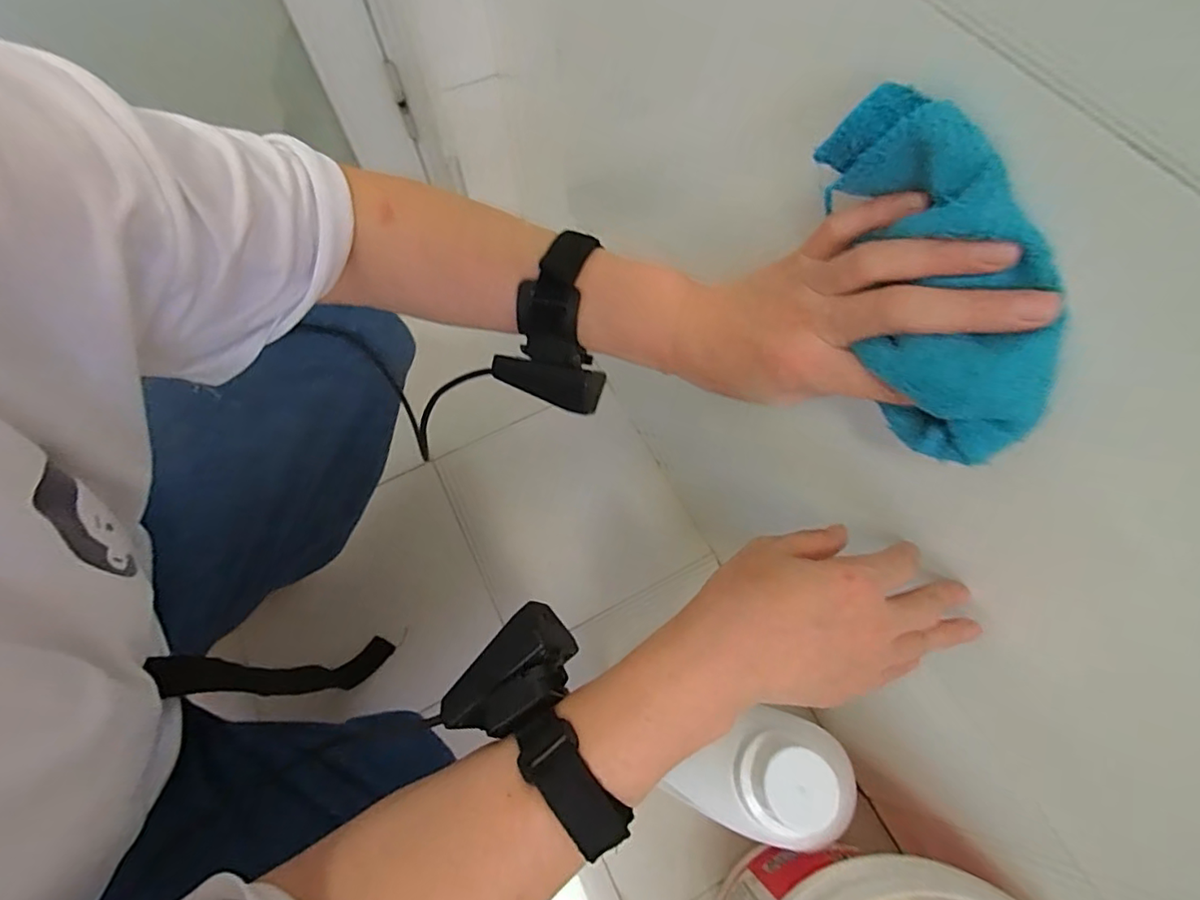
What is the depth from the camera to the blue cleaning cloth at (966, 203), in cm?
22.2
